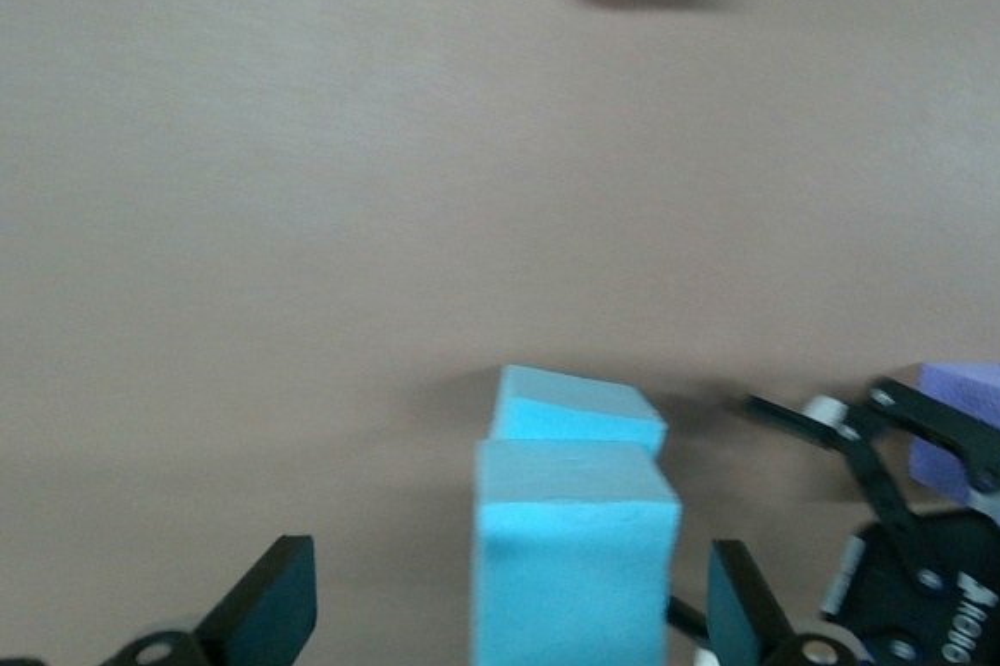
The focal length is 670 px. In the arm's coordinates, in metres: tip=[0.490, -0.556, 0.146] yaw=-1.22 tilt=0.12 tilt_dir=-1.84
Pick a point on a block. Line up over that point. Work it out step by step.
Block: at (575, 518)
Spot straight below the gripper: (511, 513)
Offset right in the image ≈ 0.018 m
Offset up in the image ≈ -0.002 m
Image right, in the arm's axes = (cos(yaw), sin(yaw)) = (cos(-1.22), sin(-1.22)) = (0.344, -0.939)
Image up, in the arm's axes = (-sin(yaw), cos(yaw)) = (0.939, 0.344)
Move = offset right · image right + offset up · image up = 0.018 · (0.344, -0.939) + (-0.002) · (0.939, 0.344) = (0.004, -0.018) m
Goal = tip + move = (0.490, -0.556) + (0.004, -0.018) = (0.494, -0.574) m
Distance to move = √(0.004² + (-0.018)²) = 0.018 m
Lined up to begin with (within 0.02 m)? 0.018 < 0.02, so yes
